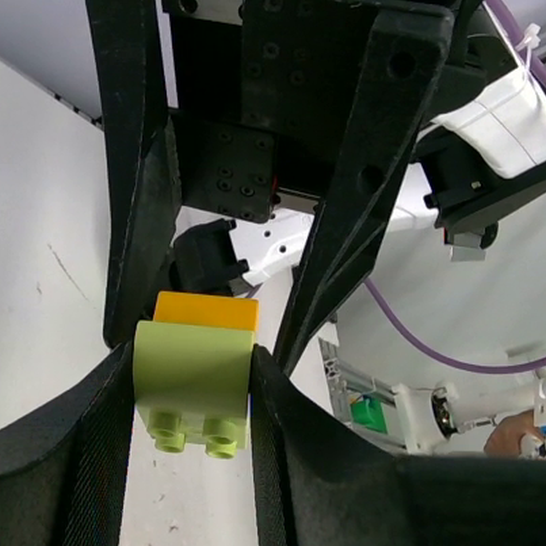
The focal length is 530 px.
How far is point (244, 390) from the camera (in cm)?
13.6
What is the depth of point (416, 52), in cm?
13.5
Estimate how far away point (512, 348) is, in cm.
208.4
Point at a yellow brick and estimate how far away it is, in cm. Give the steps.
Position in the image: (175, 308)
Opposite edges: (156, 306), (258, 316)
Size in the image = √((258 - 156)² + (316 - 306)²) = 102 px
Actual size ≈ 3.1 cm
Depth = focal length × actual size / size in the image = 530 × 3.1 / 102 = 16.1 cm
